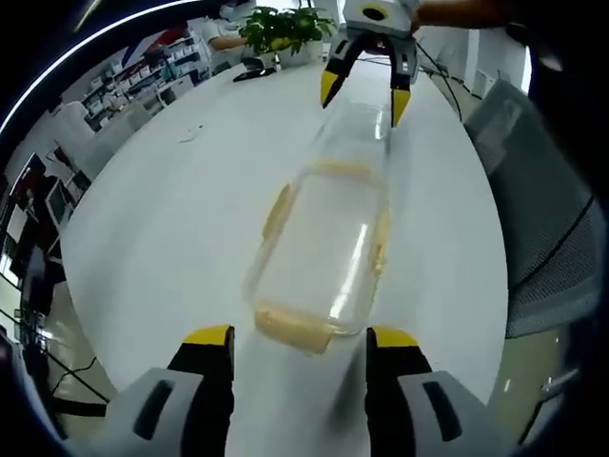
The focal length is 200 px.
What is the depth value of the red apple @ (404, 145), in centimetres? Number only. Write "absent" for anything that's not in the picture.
absent
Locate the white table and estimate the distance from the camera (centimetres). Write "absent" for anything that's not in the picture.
(162, 219), 23.9 cm
